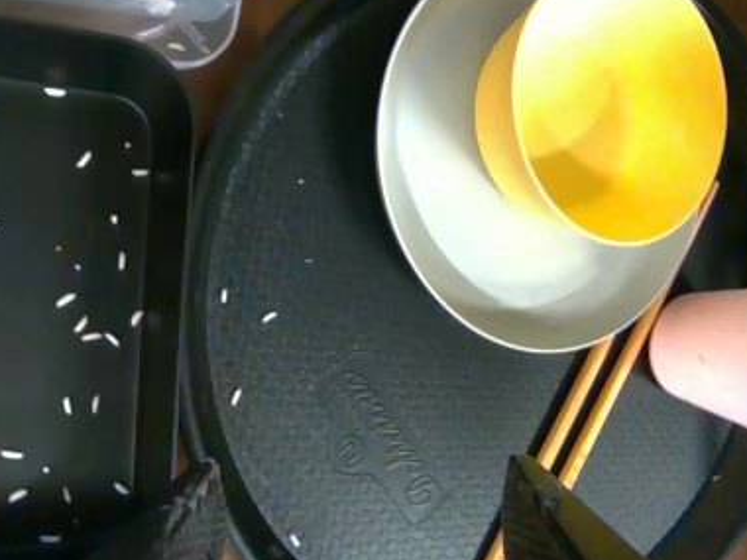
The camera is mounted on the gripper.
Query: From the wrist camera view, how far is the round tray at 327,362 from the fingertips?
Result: ~0.180 meters
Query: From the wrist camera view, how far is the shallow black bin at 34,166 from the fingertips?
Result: ~0.190 meters
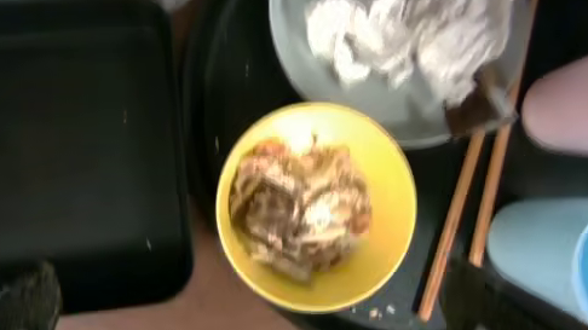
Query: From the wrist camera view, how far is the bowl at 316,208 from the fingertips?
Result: ~0.162 meters
